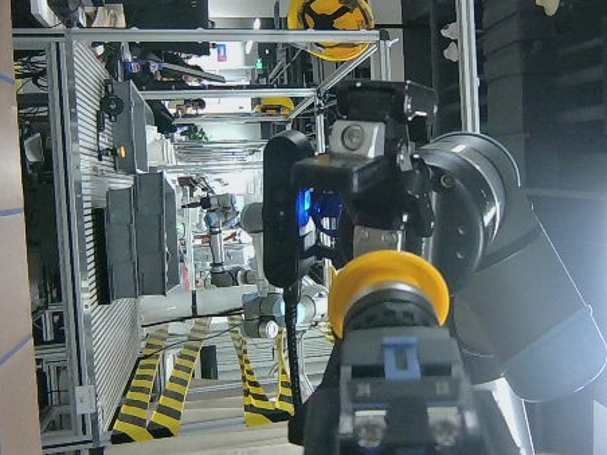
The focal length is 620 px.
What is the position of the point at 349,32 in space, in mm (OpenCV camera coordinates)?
(143, -604, 1907)

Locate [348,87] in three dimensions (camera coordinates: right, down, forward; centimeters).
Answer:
(1.7, -5.3, 23.5)

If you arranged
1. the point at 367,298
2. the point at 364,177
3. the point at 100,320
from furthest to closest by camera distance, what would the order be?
the point at 100,320 → the point at 364,177 → the point at 367,298

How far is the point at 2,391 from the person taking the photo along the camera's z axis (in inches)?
41.26

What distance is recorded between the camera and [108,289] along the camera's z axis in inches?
76.97

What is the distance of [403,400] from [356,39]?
1901mm

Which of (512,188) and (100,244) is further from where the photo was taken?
(100,244)

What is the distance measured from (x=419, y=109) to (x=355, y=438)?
14.4cm

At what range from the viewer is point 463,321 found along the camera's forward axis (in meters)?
0.442

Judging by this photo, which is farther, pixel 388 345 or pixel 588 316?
pixel 588 316

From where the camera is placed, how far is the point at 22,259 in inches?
47.09

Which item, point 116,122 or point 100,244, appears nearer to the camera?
point 100,244

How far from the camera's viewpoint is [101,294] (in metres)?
1.949

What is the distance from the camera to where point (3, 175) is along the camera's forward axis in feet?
3.653

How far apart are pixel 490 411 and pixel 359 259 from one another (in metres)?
0.081

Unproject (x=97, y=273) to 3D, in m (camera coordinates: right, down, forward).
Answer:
(-0.619, 0.136, 1.942)

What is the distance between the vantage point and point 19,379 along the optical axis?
113.9cm

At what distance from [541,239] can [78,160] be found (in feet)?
5.355

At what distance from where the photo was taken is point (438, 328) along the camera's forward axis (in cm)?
15.9

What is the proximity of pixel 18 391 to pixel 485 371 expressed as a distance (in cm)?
89.9

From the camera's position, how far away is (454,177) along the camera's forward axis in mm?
286

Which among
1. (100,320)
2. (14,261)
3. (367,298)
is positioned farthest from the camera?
(100,320)

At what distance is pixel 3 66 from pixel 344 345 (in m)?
1.168
